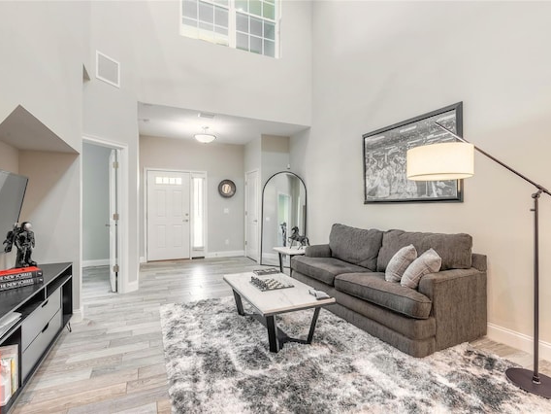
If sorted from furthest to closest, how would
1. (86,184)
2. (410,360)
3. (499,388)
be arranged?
(86,184) > (410,360) > (499,388)

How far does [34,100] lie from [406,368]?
315cm

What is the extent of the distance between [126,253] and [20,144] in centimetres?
186

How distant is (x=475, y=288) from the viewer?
254 centimetres

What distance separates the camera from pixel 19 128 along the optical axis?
2170 mm

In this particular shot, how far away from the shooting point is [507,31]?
2526 millimetres

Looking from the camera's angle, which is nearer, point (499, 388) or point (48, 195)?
point (499, 388)

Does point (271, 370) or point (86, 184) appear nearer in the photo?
point (271, 370)

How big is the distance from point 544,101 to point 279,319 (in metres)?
2.99

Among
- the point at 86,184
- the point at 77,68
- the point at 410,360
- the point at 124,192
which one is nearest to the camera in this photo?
the point at 410,360

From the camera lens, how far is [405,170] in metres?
3.48

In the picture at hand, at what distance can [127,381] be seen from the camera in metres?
2.01

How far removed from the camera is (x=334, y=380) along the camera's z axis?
1.96 m

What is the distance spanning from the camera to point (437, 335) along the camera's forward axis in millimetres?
2321

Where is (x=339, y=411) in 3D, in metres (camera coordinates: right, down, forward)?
(0.37, 1.17, 1.66)

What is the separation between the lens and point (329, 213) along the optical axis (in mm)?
4987

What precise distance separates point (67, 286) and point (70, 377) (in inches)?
44.3

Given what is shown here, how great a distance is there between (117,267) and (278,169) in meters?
3.57

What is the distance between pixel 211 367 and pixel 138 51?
14.4 feet

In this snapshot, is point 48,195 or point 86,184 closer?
point 48,195

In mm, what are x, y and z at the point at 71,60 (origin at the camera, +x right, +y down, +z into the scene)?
(-1880, -1345, 2652)

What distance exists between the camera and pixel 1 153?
2531 mm

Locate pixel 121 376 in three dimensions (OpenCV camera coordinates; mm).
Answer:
(-1102, 1214, 2067)
